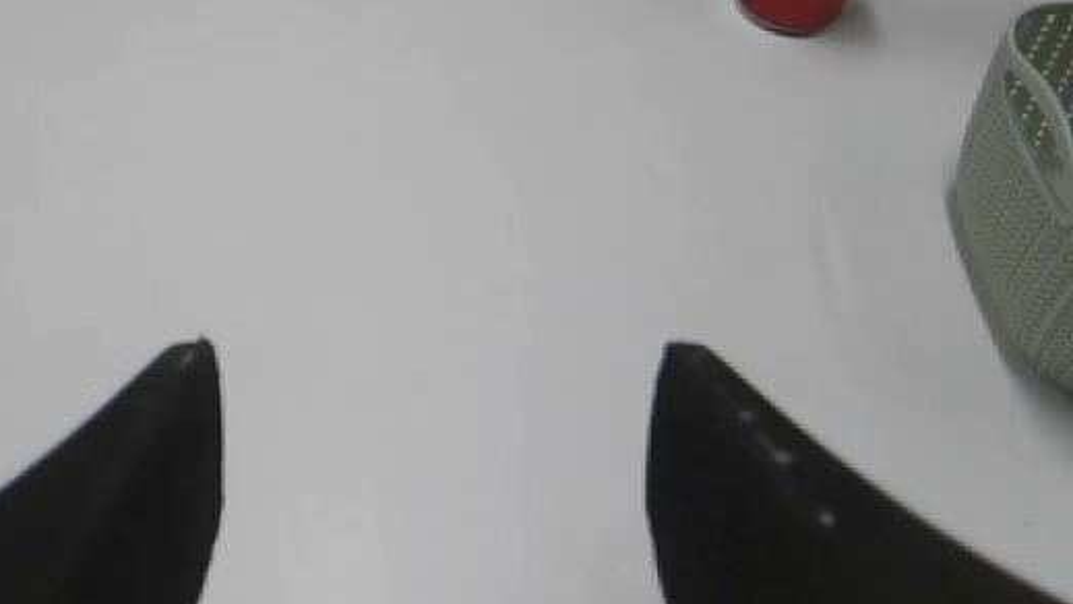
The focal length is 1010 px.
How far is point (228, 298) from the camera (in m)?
0.418
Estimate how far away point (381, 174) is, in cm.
46.8
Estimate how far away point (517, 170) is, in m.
0.473
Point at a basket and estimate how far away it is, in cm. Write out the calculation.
Location: (1012, 195)
Edges: (1012, 25), (1012, 348)
Apparent size = 348 − 25 = 323 px
True size ≈ 12.9 cm
Depth = focal length × true size / apparent size = 1010 × 12.9 / 323 = 40.3 cm
